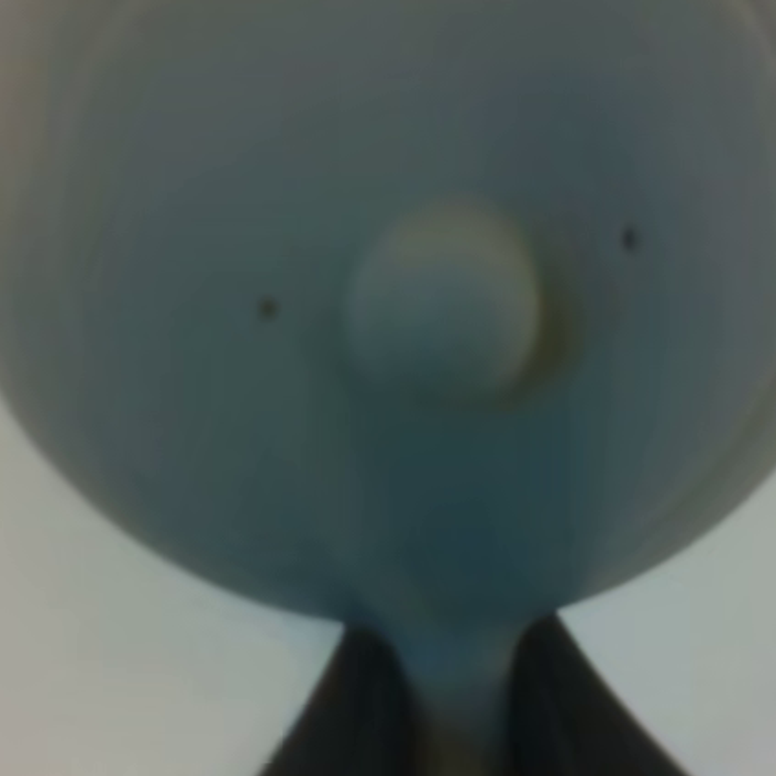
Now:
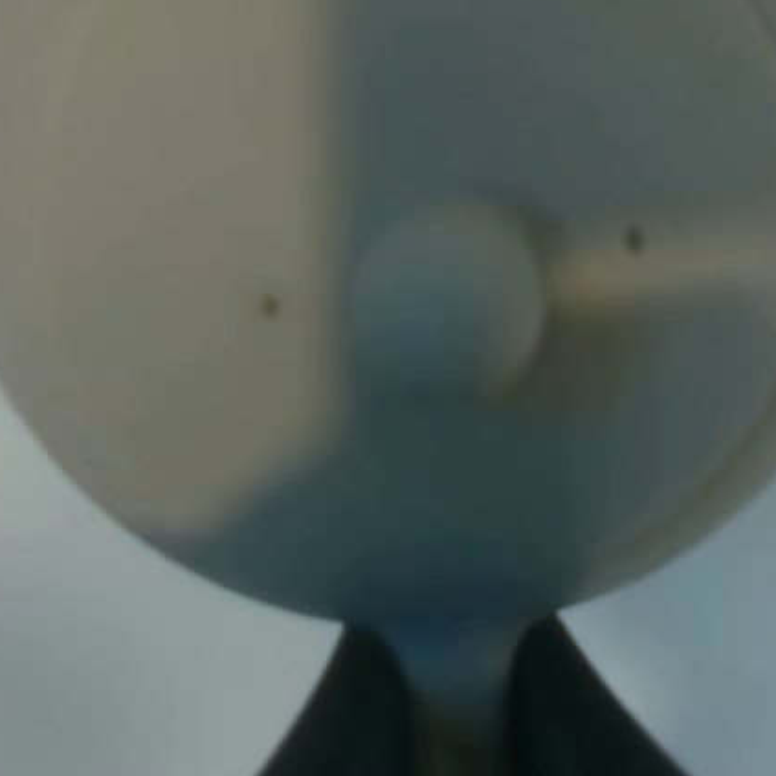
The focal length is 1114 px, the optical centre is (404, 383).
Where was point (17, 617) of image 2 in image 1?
out of view
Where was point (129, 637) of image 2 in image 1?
out of view
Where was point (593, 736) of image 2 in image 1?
on the gripper
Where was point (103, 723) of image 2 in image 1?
out of view
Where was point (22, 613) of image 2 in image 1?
out of view
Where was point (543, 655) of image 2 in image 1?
on the gripper
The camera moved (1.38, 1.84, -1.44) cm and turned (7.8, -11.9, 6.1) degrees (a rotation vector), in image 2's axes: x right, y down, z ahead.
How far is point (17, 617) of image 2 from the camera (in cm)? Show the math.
Match in image 1: out of view, so can't triangulate
Estimated depth ~ 25.0 cm
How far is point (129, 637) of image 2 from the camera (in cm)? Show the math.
Match in image 1: out of view, so can't triangulate
Estimated depth ~ 25.7 cm
